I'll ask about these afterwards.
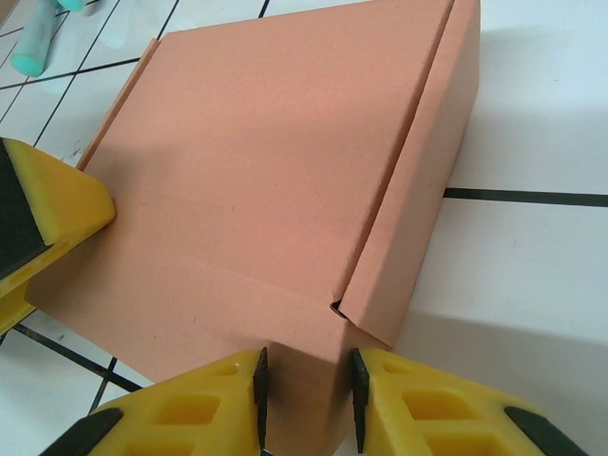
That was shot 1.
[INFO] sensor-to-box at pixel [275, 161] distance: 11.3 centimeters
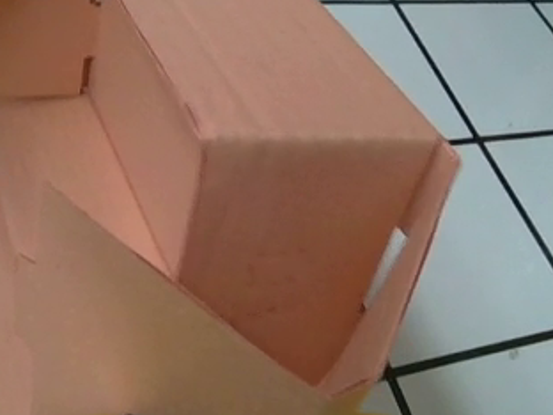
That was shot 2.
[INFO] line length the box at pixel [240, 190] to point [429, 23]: 33.2 centimeters
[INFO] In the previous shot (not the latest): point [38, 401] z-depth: 18.1 centimeters
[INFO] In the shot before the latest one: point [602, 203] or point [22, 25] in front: Point [602, 203]
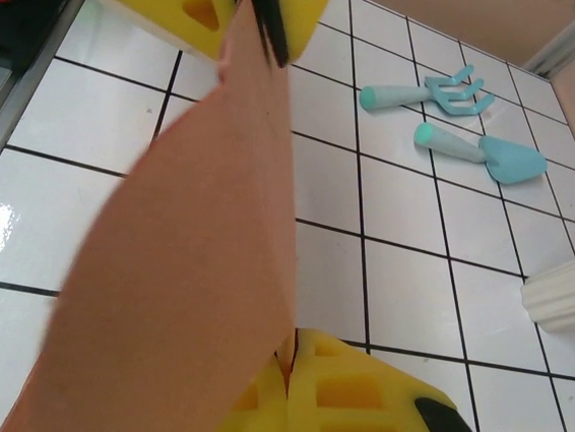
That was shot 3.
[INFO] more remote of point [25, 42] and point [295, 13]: Point [25, 42]
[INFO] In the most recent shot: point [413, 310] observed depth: 35.9 centimeters
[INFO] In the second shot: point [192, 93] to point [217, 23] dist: 1.9 centimeters
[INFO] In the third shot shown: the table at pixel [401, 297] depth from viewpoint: 36.1 centimeters
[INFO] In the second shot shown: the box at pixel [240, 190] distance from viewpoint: 8.8 centimeters
